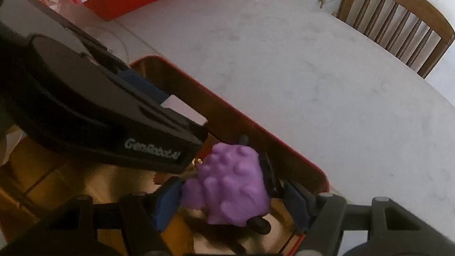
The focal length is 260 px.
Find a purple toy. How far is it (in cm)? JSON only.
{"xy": [228, 187], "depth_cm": 12.3}
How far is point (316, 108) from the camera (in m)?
0.28
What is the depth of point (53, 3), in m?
0.23
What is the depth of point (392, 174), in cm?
24.0
